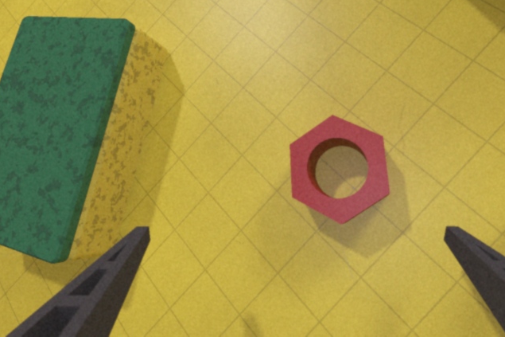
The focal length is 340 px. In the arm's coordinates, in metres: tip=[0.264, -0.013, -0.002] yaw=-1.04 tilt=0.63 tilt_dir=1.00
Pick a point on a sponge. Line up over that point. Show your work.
Sponge: at (67, 135)
Going straight down, the gripper lands at: (316, 227)
Offset right in the picture: about -0.094 m
Offset up in the picture: about 0.035 m
Picture right, in the arm's axes = (cos(yaw), sin(yaw)) = (cos(-1.04), sin(-1.04)) = (0.506, -0.862)
Picture up, in the arm's axes = (-sin(yaw), cos(yaw)) = (0.862, 0.506)
Move = offset right * picture right + offset up * picture up = -0.094 * (0.506, -0.862) + 0.035 * (0.862, 0.506) = (-0.017, 0.099) m
Target = tip + move = (0.264, -0.013) + (-0.017, 0.099) = (0.247, 0.086) m
Distance to move = sqrt((-0.017)^2 + 0.099^2) = 0.100 m
Lined up before the move (within 0.02 m)? 0.100 >= 0.02, so no
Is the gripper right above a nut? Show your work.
Nut: at (325, 141)
Going straight down, the gripper lands at: (316, 227)
Offset right in the picture: about 0.006 m
Offset up in the picture: about 0.030 m
Picture right, in the arm's axes = (cos(yaw), sin(yaw)) = (cos(-1.04), sin(-1.04)) = (0.506, -0.862)
Picture up, in the arm's axes = (-sin(yaw), cos(yaw)) = (0.862, 0.506)
Move = offset right * picture right + offset up * picture up = 0.006 * (0.506, -0.862) + 0.030 * (0.862, 0.506) = (0.029, 0.010) m
Target = tip + move = (0.264, -0.013) + (0.029, 0.010) = (0.293, -0.003) m
Distance to move = sqrt(0.029^2 + 0.010^2) = 0.031 m
Lined up (within 0.02 m)? 0.031 >= 0.02, so no
